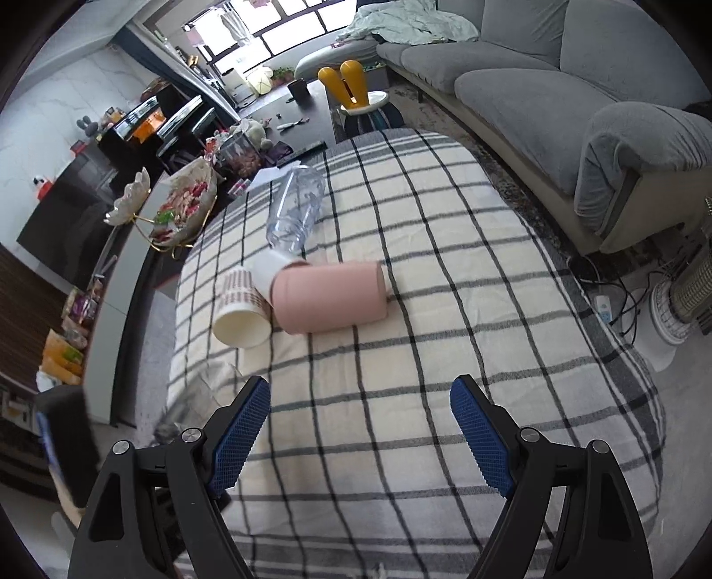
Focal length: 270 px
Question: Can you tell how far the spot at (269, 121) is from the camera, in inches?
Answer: 39.7

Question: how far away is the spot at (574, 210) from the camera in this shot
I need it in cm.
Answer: 45.0

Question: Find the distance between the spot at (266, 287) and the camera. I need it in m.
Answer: 0.288

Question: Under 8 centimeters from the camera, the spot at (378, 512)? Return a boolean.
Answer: False

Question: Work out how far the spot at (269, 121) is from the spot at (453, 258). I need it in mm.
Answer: 1191

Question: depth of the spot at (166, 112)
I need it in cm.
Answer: 191.8

